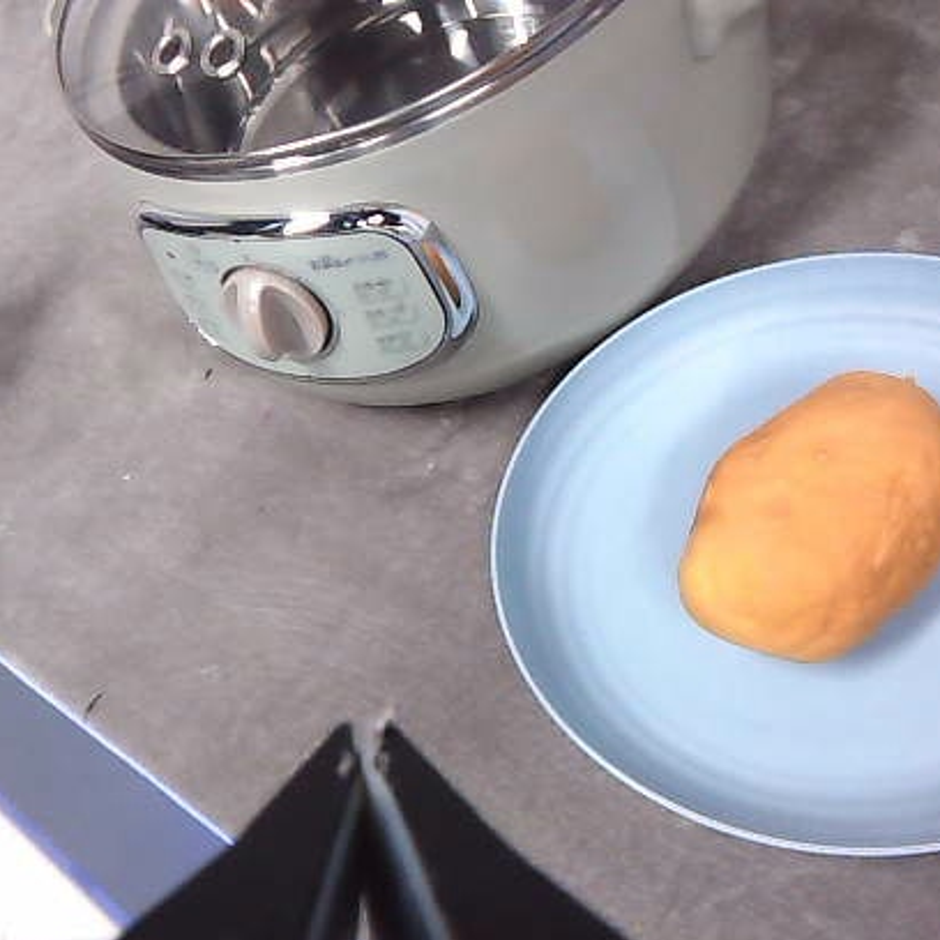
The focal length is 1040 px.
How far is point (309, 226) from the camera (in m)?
0.32
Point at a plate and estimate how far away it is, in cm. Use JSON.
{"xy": [934, 738], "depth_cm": 28.7}
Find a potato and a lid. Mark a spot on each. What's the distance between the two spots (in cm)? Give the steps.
Potato: at (825, 517), depth ≈ 27.3 cm
Lid: at (330, 63), depth ≈ 46.9 cm
Gap in the image plane ≈ 25.1 cm
Depth gap = 46.9 − 27.3 = 19.6 cm
Distance = √(gap in the image plane² + depth gap²) = √(25.1² + 19.6²) = 31.8 cm
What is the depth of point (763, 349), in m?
0.36
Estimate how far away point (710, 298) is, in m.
0.36
